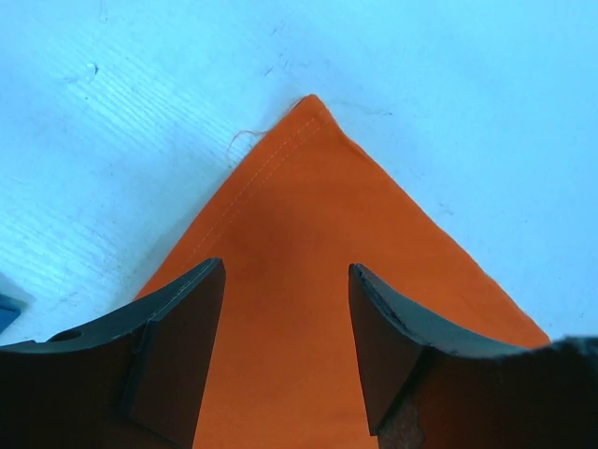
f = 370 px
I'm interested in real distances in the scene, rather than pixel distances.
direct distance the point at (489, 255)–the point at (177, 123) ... 9.8 inches
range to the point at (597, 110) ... 11.8 inches
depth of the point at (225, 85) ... 8.2 inches
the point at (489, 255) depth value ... 11.4 inches
